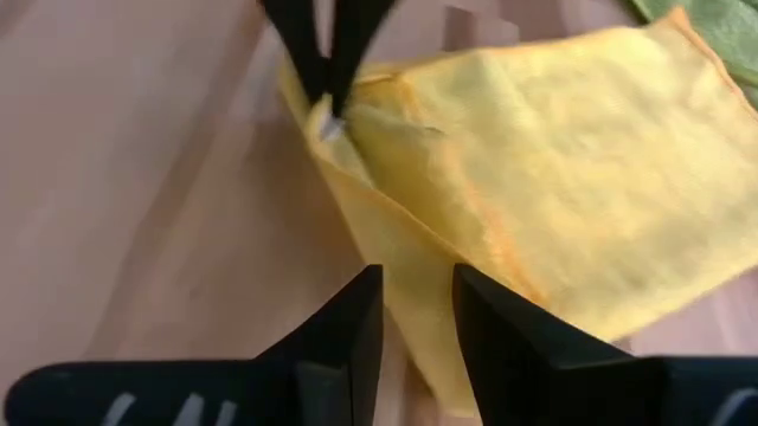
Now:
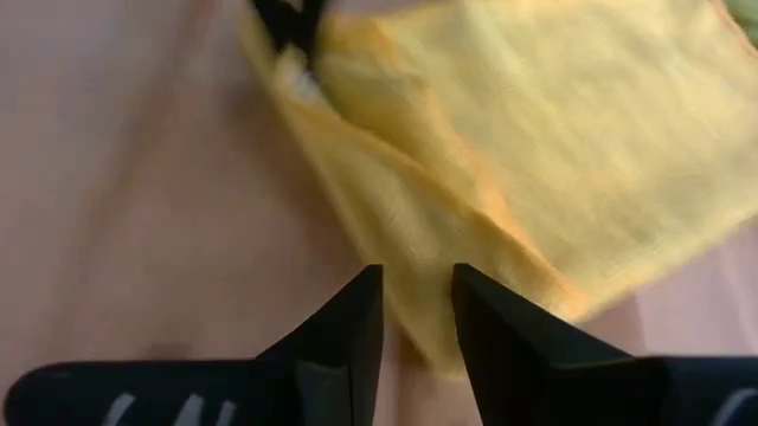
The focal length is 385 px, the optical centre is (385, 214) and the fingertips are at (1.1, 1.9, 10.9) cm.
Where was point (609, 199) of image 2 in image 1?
[608, 247]
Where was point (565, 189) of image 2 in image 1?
[567, 236]
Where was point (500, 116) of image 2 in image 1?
[509, 164]
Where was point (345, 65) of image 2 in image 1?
[370, 114]
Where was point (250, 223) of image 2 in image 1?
[275, 260]
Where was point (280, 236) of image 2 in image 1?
[302, 273]
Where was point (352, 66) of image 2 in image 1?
[376, 115]
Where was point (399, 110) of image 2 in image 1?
[417, 157]
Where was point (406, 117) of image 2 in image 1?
[423, 164]
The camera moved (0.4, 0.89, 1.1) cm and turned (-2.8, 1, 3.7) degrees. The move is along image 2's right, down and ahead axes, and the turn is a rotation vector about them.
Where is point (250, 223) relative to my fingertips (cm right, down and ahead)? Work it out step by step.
Same point in image 1: (275, 260)
Lens distortion: small
Corrected for the turn = (275, 260) rotated by (2.8, -1, -3.7) degrees = (271, 248)
Parallax in y = 248 - 223 = 25 px
Pixels from centre = 248 - 214 = 34 px
Depth = (focal length * move down - pixels from centre * move ahead) / parallax = (385 * 0.89 - 34 * 1.1) / 25 = (342.65 - 37.4) / 25 = 305.25 / 25 = 12.2 cm
Right of the camera = (x - centre x) * depth / focal length = (250 - 385) * 12.2 / 385 = -4.3 cm
Down from the camera = (y - centre y) * depth / focal length = (223 - 214) * 12.2 / 385 = 0.3 cm
From the fingertips = (right, down, depth) - fingertips = (-4.3, 0.3, 12.2) - (1.1, 1.9, 10.9) = (-5.4, -1.6, 1.3) cm
Between the fingers? no
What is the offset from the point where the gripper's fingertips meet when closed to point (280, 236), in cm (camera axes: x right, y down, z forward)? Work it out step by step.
Same point in image 1: (302, 273)
Lens distortion: small
Corrected for the turn = (302, 273) rotated by (2.8, -1, -3.7) degrees = (299, 259)
Parallax in y = 259 - 236 = 23 px
Pixels from centre = 259 - 214 = 45 px
Depth = (focal length * move down - pixels from centre * move ahead) / parallax = (385 * 0.89 - 45 * 1.1) / 23 = (342.65 - 49.5) / 23 = 293.15 / 23 = 12.7 cm
Right of the camera = (x - centre x) * depth / focal length = (280 - 385) * 12.7 / 385 = -3.5 cm
Down from the camera = (y - centre y) * depth / focal length = (236 - 214) * 12.7 / 385 = 0.7 cm
From the fingertips = (right, down, depth) - fingertips = (-3.5, 0.7, 12.7) - (1.1, 1.9, 10.9) = (-4.6, -1.2, 1.8) cm
Between the fingers? no
